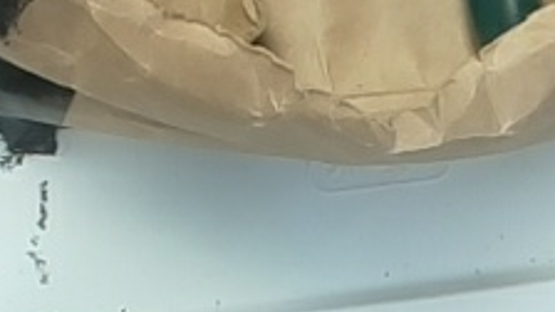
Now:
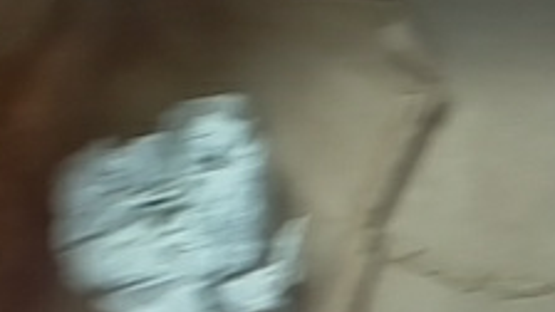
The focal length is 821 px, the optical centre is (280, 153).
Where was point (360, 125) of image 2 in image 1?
out of view
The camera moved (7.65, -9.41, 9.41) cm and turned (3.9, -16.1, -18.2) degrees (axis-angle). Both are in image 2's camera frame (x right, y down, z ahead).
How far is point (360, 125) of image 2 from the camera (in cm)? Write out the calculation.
Same point in image 1: out of view, so can't triangulate
Estimated depth: about 19.7 cm
